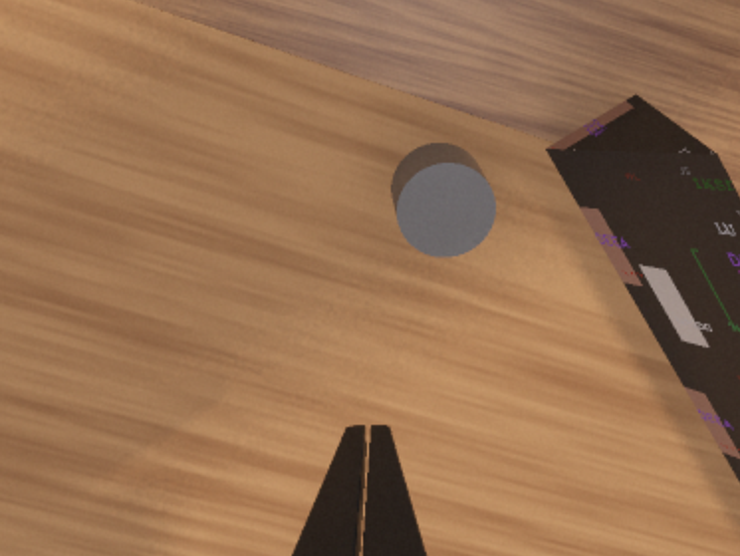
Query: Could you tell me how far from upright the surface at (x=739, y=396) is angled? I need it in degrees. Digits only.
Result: 25
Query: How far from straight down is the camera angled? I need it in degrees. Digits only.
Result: 23
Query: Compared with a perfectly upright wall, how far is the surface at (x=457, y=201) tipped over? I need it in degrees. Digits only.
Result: 90
